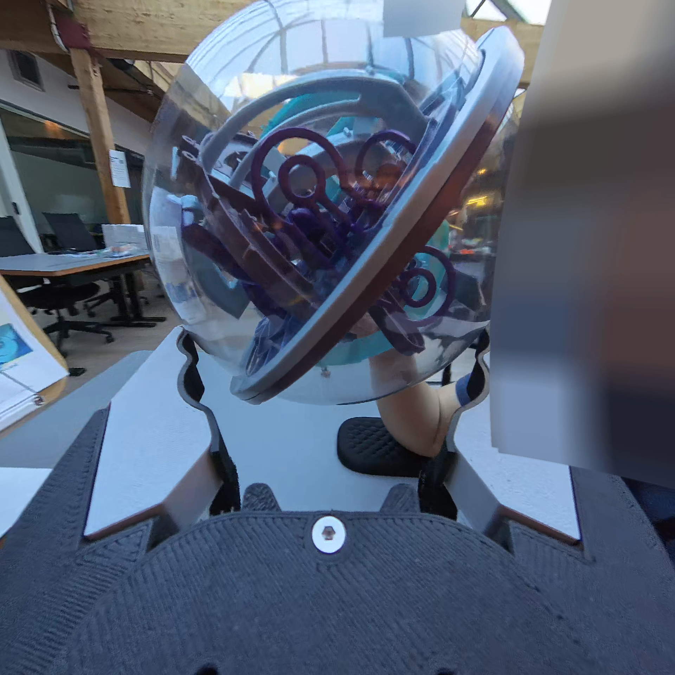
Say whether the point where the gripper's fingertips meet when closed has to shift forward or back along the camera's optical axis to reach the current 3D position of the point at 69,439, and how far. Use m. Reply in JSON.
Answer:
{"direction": "forward", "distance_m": 0.335}

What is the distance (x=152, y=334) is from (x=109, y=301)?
1.302 metres

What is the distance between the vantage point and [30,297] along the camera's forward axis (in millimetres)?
2223

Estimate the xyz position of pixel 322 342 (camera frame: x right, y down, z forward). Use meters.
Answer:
(-0.004, 0.001, 0.077)

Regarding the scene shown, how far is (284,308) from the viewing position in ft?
0.281

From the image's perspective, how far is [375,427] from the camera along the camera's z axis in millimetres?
532

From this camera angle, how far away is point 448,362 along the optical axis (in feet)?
0.370

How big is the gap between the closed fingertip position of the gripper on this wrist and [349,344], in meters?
0.062

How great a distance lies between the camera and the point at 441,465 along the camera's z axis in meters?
0.075

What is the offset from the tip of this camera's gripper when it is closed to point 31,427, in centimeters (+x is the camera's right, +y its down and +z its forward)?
(-55.1, 17.6, 35.7)

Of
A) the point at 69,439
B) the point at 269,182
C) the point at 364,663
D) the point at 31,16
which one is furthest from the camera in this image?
the point at 31,16

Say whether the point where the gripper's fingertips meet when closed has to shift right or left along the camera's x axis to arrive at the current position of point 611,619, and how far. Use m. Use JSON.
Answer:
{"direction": "right", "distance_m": 0.043}

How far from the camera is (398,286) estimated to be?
0.088 metres

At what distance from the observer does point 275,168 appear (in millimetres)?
84

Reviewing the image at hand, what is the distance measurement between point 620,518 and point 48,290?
3.281 metres

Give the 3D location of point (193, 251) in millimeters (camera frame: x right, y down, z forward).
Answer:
(-46, -28, 91)

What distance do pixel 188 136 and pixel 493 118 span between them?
0.087 meters

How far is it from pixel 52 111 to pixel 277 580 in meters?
7.031

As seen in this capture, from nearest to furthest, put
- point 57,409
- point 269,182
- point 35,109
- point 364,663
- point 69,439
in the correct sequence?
1. point 364,663
2. point 269,182
3. point 69,439
4. point 57,409
5. point 35,109

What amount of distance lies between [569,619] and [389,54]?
0.133 metres

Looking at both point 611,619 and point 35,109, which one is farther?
point 35,109

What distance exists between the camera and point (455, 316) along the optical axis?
0.319 feet

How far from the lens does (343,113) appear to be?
8.2cm

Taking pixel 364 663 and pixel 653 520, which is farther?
pixel 653 520

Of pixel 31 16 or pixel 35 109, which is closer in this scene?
pixel 31 16

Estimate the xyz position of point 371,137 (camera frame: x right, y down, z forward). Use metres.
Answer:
(0.010, -0.057, 0.080)
